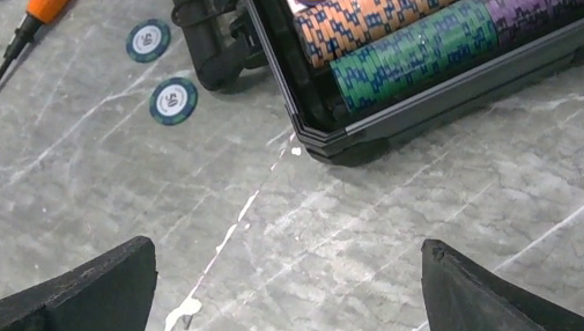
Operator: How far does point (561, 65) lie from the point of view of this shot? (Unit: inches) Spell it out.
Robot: twelve inches
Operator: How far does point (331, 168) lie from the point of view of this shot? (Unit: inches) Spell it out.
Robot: thirteen inches
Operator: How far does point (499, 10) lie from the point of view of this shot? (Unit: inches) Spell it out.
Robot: eleven inches
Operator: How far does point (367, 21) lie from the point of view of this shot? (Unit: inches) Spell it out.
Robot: twelve inches
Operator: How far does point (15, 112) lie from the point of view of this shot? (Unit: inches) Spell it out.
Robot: seventeen inches
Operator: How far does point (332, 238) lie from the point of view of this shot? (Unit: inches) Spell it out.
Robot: thirteen inches
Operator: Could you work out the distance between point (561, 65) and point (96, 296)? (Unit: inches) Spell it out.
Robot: twelve inches
